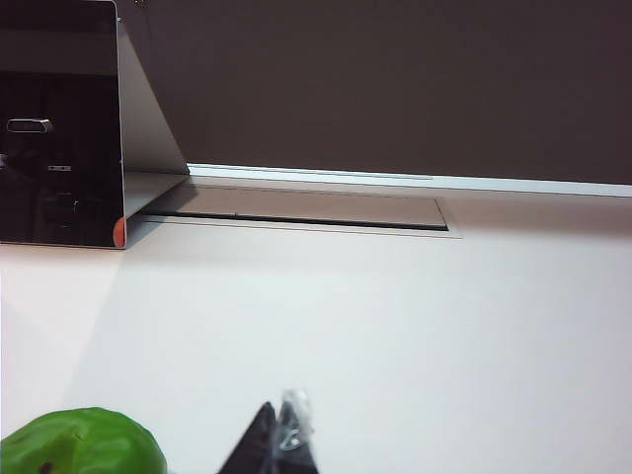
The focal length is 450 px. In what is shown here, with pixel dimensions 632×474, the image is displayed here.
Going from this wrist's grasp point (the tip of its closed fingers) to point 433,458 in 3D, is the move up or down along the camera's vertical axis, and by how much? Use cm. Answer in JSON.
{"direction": "down", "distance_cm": 9.2}

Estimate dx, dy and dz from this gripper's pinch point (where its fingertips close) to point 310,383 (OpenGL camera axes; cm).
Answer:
(0.1, -6.4, -21.2)

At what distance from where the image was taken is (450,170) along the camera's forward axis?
632 millimetres

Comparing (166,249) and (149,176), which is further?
(149,176)

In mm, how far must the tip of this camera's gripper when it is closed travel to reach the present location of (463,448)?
215

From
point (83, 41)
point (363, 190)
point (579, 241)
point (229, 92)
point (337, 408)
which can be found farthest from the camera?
point (363, 190)

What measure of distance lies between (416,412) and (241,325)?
14.9 centimetres

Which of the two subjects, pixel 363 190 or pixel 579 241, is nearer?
pixel 579 241

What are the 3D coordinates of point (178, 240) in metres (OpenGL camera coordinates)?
(-0.153, -0.005, -0.479)

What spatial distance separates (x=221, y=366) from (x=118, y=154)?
0.247 metres

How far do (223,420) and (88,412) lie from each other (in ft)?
0.313

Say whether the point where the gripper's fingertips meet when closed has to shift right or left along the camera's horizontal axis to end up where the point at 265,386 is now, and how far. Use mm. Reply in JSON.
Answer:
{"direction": "left", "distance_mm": 29}

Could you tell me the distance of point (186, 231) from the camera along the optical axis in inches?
19.59

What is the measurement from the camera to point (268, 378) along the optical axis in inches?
12.22

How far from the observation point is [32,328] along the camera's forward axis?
0.346 metres

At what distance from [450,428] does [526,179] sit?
17.90 inches

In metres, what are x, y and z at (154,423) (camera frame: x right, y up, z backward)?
(-0.101, -0.114, -0.274)

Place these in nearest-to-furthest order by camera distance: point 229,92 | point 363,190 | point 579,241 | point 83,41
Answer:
point 83,41, point 579,241, point 229,92, point 363,190

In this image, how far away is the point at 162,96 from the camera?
0.594m

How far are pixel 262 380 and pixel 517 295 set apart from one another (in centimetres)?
24.9

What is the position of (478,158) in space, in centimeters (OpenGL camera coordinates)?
(21.6, 10.6, -62.0)

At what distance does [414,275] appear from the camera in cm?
43.8

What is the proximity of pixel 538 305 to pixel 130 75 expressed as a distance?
17.69 inches

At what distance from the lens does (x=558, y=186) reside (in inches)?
25.16

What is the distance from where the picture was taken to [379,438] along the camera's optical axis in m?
0.271

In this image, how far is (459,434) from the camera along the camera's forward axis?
10.88 inches

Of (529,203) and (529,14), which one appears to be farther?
(529,203)
